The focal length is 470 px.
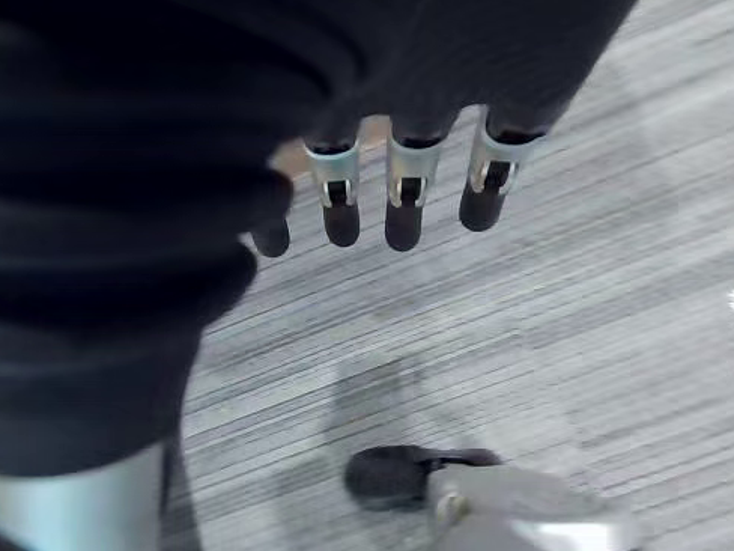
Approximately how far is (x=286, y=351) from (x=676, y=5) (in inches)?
25.75

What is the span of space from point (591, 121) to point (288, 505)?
0.601 m

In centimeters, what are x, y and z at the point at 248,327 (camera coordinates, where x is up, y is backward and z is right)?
(-7.0, -62.0, -15.8)

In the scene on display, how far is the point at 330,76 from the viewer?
0.070m

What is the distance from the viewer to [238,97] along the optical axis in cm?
6.1

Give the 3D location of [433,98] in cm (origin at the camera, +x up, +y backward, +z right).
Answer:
(3.7, -10.3, 1.4)

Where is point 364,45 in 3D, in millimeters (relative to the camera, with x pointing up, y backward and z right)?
(33, -70, 0)

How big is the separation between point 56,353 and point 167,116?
4.7 cm

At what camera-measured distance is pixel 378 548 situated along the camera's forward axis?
550mm

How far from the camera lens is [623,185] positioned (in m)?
0.598

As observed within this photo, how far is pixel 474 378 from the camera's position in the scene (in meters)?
0.568

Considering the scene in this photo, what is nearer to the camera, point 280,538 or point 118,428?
point 118,428

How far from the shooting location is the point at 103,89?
0.205 feet

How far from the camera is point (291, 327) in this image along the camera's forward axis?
0.612 m

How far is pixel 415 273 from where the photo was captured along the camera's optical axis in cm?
60.4

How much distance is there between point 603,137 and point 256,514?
626 mm

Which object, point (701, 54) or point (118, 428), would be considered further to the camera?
point (701, 54)

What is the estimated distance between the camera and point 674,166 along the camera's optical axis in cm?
59.6

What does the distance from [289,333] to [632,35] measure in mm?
575

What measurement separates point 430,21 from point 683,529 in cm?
62.2
